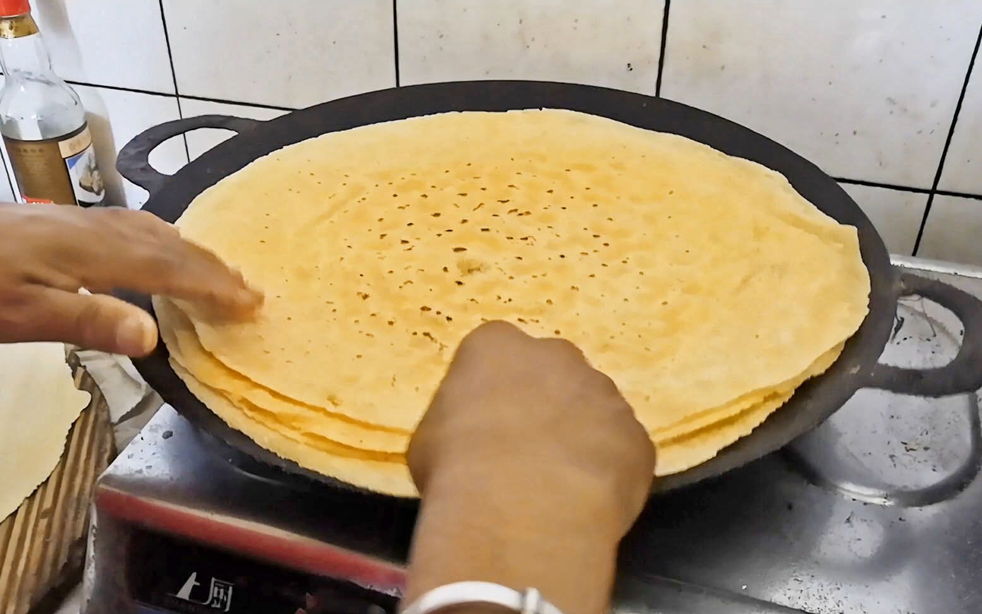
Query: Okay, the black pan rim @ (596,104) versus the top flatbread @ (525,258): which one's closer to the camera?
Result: Going with the top flatbread.
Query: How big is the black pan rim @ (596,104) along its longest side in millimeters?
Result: About 421 mm, I think.
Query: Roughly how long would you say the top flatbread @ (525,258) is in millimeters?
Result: My estimate is 355 mm.
